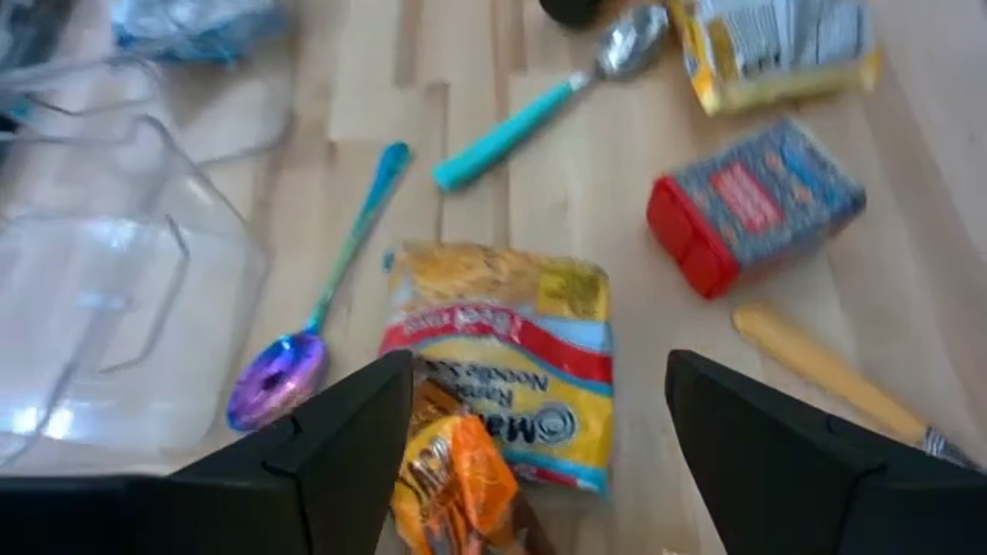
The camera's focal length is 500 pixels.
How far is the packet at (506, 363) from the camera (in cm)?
24.0
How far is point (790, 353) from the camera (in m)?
0.253
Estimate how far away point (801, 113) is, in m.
0.311
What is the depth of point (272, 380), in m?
0.267
